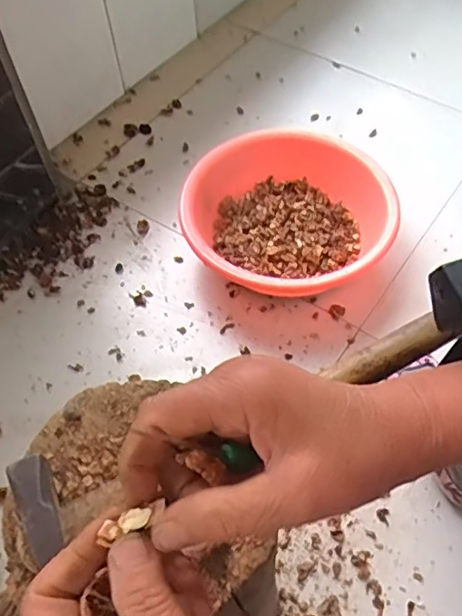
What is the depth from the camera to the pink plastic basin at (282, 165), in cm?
93.9
